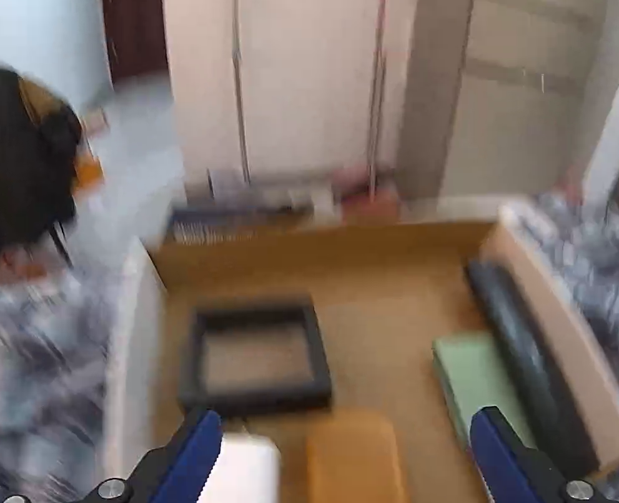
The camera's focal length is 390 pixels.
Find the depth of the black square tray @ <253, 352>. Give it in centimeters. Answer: approx. 19.2 centimeters
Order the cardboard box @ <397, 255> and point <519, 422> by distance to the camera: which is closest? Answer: point <519, 422>
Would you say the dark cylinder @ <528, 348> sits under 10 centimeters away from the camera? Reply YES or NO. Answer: NO
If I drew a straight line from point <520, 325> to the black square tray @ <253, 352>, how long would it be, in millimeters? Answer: approx. 152 millimeters
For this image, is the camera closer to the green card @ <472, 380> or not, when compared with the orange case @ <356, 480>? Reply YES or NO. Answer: NO
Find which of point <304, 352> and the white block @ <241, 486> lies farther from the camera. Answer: point <304, 352>
